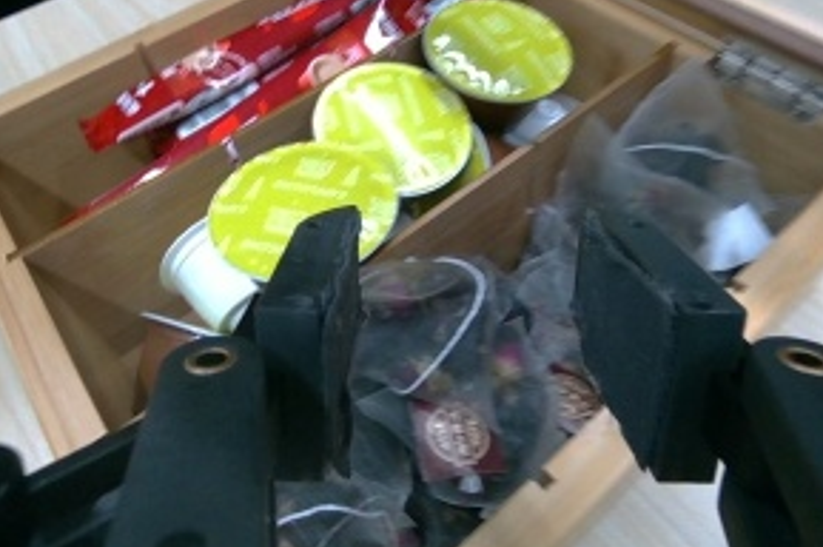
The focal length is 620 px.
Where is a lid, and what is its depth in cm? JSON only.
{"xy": [303, 178], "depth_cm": 17.9}
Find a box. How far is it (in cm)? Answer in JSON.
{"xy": [69, 277], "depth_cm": 19.0}
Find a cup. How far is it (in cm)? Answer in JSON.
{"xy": [200, 277], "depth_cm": 19.4}
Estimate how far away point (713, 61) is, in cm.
20.8
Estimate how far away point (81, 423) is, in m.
0.144
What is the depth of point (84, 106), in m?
0.233
